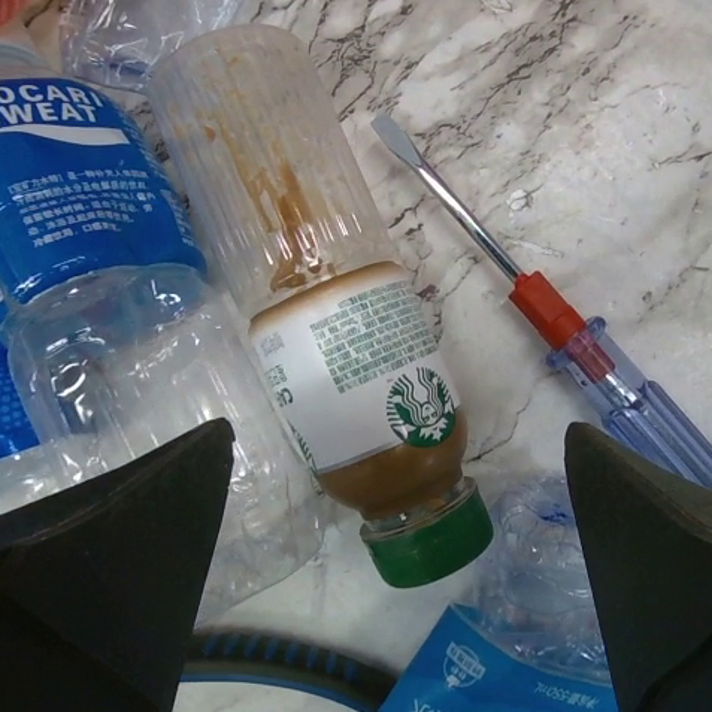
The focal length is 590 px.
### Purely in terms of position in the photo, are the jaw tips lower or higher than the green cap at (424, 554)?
higher

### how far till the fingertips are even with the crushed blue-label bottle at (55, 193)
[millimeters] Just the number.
59

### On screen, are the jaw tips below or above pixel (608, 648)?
above

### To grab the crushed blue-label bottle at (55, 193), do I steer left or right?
left

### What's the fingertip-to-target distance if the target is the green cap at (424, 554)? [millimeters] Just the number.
46

